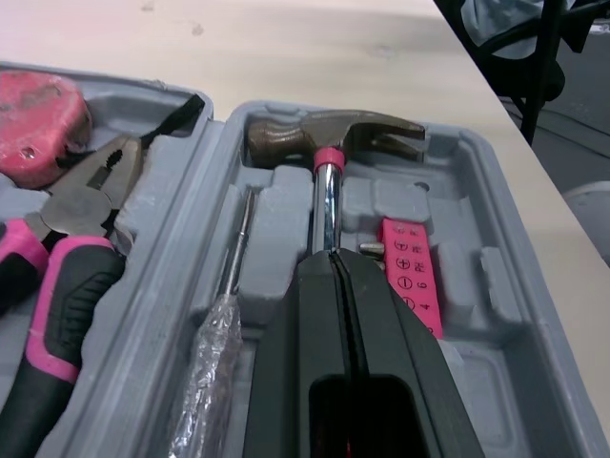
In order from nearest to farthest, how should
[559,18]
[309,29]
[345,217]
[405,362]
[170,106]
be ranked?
[405,362]
[345,217]
[170,106]
[309,29]
[559,18]

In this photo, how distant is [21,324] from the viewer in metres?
0.11

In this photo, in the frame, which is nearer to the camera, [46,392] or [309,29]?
[46,392]

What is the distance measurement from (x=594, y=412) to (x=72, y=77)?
231 millimetres

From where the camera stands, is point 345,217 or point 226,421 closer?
point 226,421

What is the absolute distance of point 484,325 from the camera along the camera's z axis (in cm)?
11.4

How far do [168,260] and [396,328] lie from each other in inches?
3.07

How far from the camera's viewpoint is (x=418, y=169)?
170 mm

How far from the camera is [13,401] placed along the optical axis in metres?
0.09

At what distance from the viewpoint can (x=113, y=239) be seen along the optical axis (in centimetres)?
12.4

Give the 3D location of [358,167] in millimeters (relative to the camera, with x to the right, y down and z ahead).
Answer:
(24, -28, 172)

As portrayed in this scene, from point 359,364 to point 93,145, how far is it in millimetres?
163

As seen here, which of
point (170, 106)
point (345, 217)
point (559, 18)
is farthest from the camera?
point (559, 18)

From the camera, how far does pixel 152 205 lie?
13.2cm

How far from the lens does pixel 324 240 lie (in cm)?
12.7

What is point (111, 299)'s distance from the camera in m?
0.11

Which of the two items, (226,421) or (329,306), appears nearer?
(329,306)

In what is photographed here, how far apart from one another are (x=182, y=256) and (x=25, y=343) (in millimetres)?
45

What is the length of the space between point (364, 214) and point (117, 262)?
84 mm

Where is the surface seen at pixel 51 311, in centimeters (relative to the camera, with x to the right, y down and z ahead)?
(-6.9, 2.2, 9.9)

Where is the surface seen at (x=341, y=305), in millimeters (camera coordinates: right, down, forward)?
(7, 15, 73)

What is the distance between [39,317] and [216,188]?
66mm

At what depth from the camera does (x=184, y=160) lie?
14.8 centimetres
